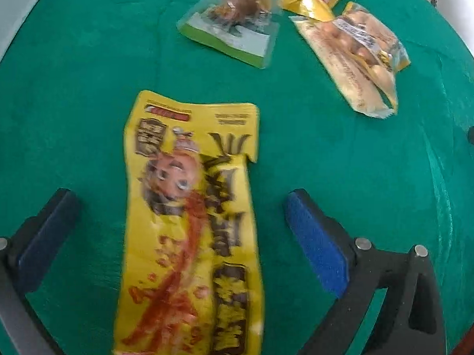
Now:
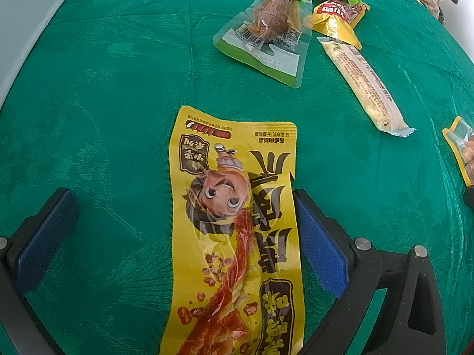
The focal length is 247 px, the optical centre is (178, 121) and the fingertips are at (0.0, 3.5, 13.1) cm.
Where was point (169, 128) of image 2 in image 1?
[127, 113]
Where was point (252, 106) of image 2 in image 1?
[215, 89]
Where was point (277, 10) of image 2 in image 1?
out of view
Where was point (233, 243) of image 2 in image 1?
[184, 225]
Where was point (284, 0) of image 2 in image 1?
out of view
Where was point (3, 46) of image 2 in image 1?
out of view
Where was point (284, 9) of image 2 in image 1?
out of view
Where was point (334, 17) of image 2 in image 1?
out of view
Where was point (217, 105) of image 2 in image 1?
[179, 89]
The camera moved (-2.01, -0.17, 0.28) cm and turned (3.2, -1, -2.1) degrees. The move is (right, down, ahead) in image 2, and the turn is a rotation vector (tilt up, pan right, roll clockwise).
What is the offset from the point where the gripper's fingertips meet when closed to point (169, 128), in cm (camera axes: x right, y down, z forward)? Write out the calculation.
In image 1: (127, 113)
Lens distortion: small
Corrected for the turn = (127, 113) rotated by (-3.2, 1, 2.1) degrees = (132, 125)
Shift in x = 132 - 169 = -37 px
Pixels from centre = 132 - 178 = -46 px
Depth = (focal length * move right - pixels from centre * move ahead) / shift = (247 * (-2.01) - (-46) * 0.28) / (-37) = (-496.47 - (-12.88)) / (-37) = -483.59 / (-37) = 13.1 cm
Right of the camera = (x - centre x) * depth / focal length = (169 - 178) * 13.1 / 247 = -0.5 cm
Down from the camera = (y - centre y) * depth / focal length = (128 - 121) * 13.1 / 247 = 0.4 cm
Offset = (right, down, depth) - fingertips = (-0.5, 0.4, 13.1) - (0.0, 3.5, 13.1) = (-0.5, -3.1, 0.0) cm
Is that point where the fingertips would close? no
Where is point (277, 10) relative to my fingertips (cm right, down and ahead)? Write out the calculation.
In image 1: out of view, so can't triangulate
Depth by eye ≈ 17.9 cm
Right of the camera ≈ 8.2 cm
Down from the camera ≈ -9.2 cm
Offset = (right, down, depth) - fingertips = (8.2, -9.2, 17.9) - (0.0, 3.5, 13.1) = (8.2, -12.7, 4.8) cm
Is that point where the fingertips would close? no
